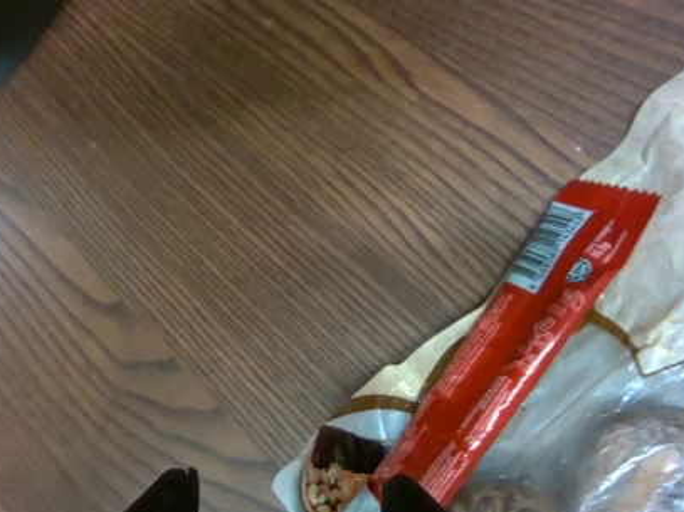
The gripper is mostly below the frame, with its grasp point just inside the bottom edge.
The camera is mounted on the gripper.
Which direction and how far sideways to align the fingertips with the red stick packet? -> 9 centimeters right
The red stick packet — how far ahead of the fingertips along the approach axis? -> 9 centimeters
